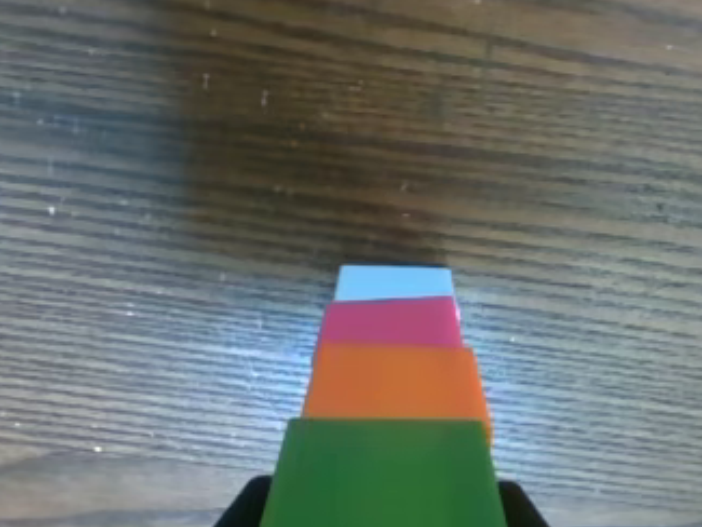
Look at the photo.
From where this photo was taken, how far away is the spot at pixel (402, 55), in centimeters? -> Around 15.3 centimeters.
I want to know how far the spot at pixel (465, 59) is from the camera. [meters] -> It's roughly 0.152 meters from the lens.
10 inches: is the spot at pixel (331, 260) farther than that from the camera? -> no
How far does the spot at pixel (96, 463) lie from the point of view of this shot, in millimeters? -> The depth is 188 millimeters.
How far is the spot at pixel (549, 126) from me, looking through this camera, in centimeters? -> Close to 15.5 centimeters.
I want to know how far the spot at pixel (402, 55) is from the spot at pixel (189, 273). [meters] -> Around 0.070 meters, point to point.
